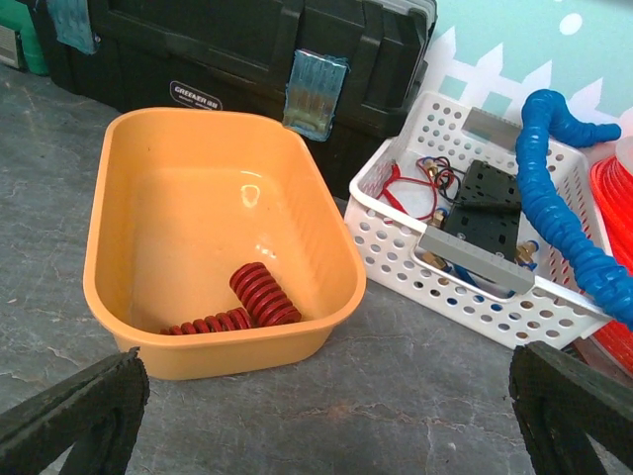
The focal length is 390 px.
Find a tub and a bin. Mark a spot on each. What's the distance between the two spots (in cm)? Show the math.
Tub: at (223, 358), depth ~ 21.4 cm
Bin: at (107, 247), depth ~ 23.5 cm
Gap in the image plane ~ 9.8 cm
Depth gap = 23.5 - 21.4 = 2.1 cm
Distance = sqrt(gap in the image plane**2 + depth gap**2) = sqrt(9.8**2 + 2.1**2) = 10.0 cm
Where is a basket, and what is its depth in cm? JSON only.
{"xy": [475, 297], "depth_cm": 29.8}
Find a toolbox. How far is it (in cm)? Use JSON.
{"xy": [247, 49], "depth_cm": 33.9}
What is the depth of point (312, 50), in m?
0.322
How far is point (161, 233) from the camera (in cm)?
31.7
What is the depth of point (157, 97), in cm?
40.6
